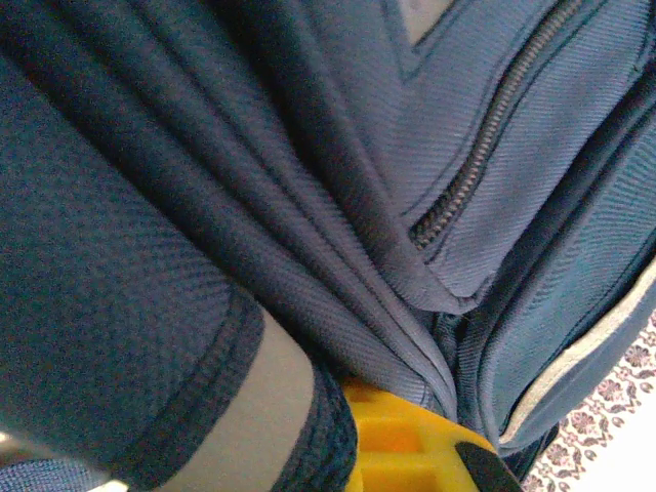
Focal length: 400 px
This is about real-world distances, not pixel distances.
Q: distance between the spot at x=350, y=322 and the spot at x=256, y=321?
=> 29 millimetres.
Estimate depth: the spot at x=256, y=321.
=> 64 millimetres.
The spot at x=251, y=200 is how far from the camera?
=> 74 millimetres.
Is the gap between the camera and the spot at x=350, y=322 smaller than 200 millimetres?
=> Yes.
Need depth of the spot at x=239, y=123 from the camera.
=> 72 millimetres.
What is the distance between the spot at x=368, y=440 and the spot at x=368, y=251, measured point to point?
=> 40 millimetres.
